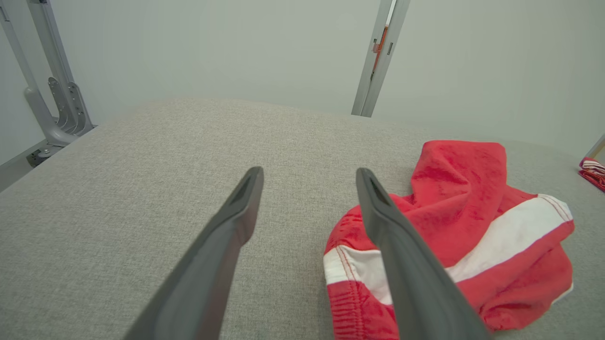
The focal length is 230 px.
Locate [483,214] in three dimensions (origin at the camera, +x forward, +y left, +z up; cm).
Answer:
(21.6, -17.3, -5.0)

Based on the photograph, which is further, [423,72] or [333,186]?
[423,72]

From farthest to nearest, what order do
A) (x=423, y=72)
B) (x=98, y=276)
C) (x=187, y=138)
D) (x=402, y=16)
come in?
(x=423, y=72)
(x=402, y=16)
(x=187, y=138)
(x=98, y=276)

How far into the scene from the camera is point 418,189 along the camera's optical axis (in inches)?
10.16

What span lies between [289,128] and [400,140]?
0.20 m

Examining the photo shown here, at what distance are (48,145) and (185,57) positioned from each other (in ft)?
1.84

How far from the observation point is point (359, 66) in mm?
732

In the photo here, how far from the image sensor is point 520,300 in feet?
0.53

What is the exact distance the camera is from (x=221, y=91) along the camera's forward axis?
782 mm

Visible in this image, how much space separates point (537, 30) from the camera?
25.91 inches

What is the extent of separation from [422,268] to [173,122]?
39.5 cm

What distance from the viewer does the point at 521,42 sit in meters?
0.68

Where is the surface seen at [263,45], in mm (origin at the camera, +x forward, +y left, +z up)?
(699, 122, 359)

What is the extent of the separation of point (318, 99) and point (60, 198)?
0.69 metres

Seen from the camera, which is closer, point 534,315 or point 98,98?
point 534,315

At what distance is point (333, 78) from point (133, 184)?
2.152ft

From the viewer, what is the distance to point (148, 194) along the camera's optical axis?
23.3 centimetres

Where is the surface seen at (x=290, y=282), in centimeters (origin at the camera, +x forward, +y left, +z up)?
(18.6, 1.0, -9.8)

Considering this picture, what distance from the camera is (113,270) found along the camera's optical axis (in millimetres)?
172

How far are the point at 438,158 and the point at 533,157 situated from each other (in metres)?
0.37

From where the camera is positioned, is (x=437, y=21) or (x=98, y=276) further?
(x=437, y=21)

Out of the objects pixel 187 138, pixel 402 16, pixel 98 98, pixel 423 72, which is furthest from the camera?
pixel 98 98

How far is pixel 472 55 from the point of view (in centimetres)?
70.4
